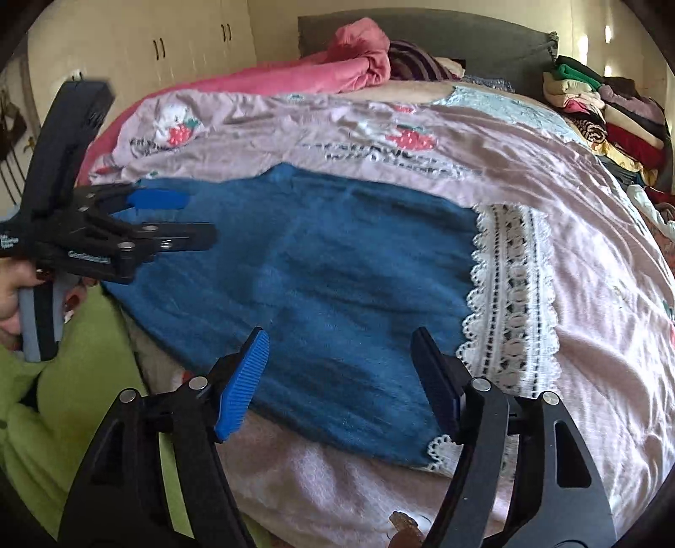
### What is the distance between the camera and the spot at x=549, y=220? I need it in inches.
7.7 inches

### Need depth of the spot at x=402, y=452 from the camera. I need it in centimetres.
10.4 centimetres

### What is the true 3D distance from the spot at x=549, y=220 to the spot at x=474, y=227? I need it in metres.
0.106 metres

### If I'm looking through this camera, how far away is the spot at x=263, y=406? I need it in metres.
0.128 metres

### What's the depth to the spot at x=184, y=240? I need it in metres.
0.135 metres

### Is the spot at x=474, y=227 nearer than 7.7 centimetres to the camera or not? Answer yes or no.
no

